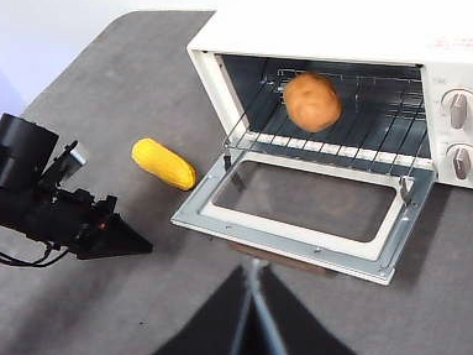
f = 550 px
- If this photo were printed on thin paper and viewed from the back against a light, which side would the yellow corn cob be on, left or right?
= right
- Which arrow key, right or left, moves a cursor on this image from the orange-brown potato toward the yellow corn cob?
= left
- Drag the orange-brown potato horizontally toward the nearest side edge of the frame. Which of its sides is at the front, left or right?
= right
